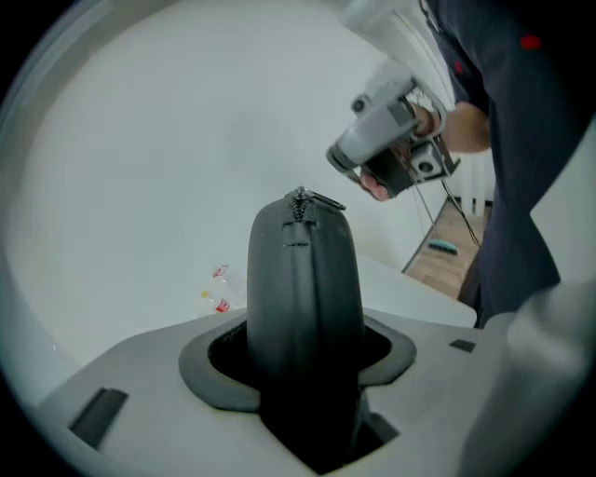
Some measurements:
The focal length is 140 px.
Operator: Estimate depth: the point at x=196, y=186. (in millimetres)
Robot: Around 433 mm.
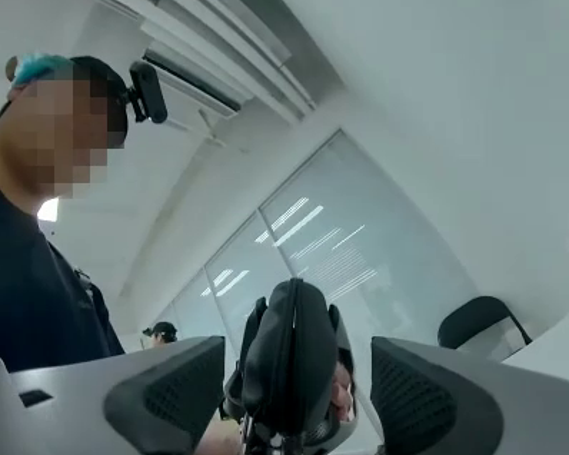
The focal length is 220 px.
Operator: Estimate depth: the point at x=182, y=53. (in millimetres)
Robot: Around 1185 mm.
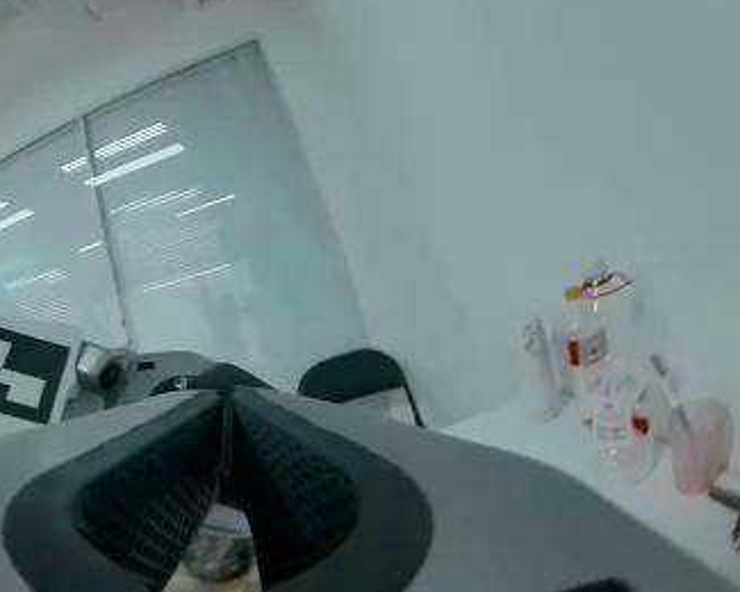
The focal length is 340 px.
Operator: Estimate depth: the point at x=292, y=78. (in millimetres)
Robot: Around 1469 mm.
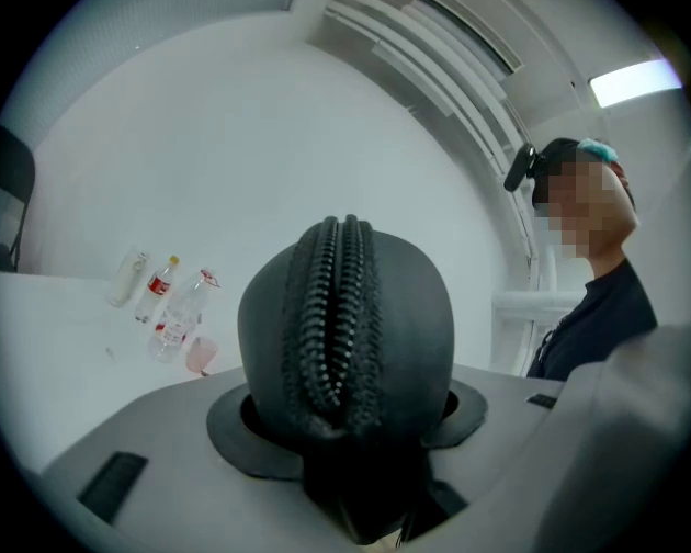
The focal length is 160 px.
Operator: Estimate depth: the point at x=338, y=135. (in millimetres)
Robot: Around 675 mm.
